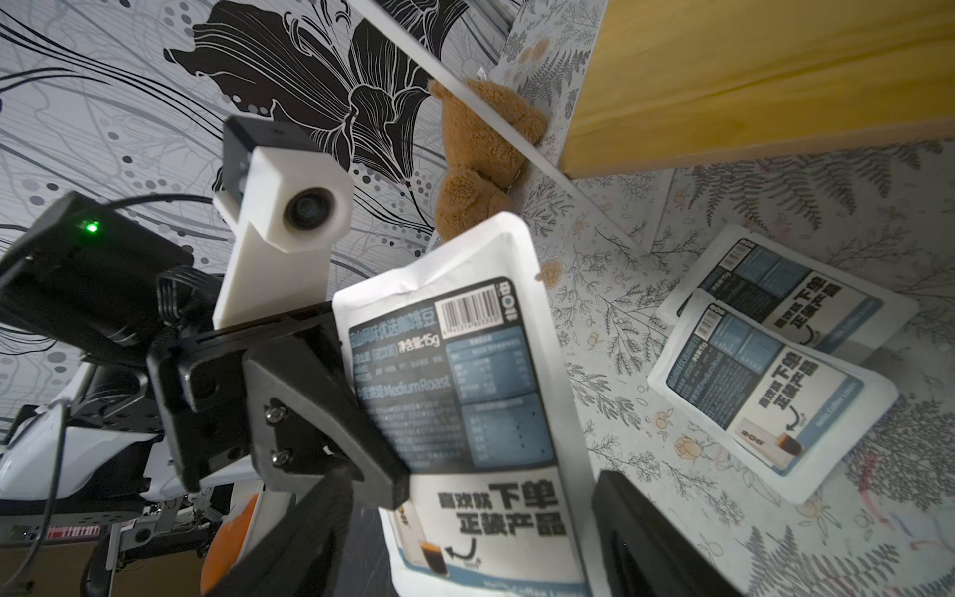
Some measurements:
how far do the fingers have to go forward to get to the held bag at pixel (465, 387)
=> Roughly 1.4 cm ahead of the tips.
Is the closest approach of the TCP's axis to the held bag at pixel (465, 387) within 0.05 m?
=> yes
